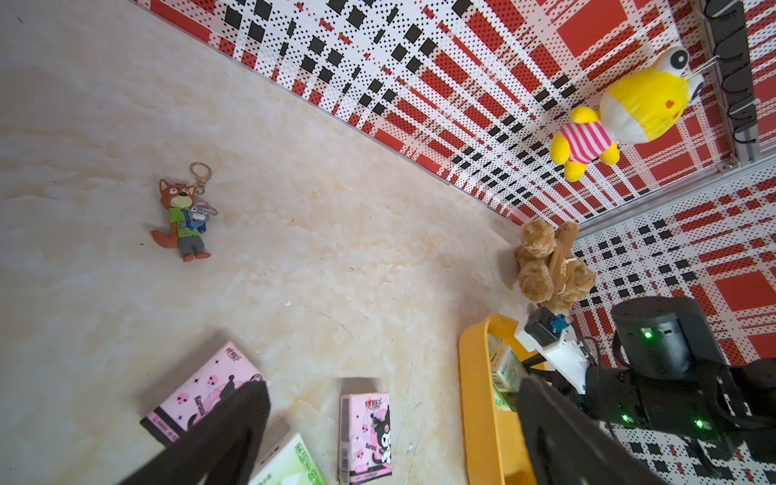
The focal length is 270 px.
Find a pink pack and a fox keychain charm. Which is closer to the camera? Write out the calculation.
Pink pack: at (365, 411), depth ≈ 29.6 cm
Fox keychain charm: at (190, 214), depth ≈ 26.8 cm
Compare the depths: 26.8 < 29.6
Answer: fox keychain charm
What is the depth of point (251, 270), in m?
0.301
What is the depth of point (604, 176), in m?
0.695
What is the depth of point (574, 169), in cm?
52.1
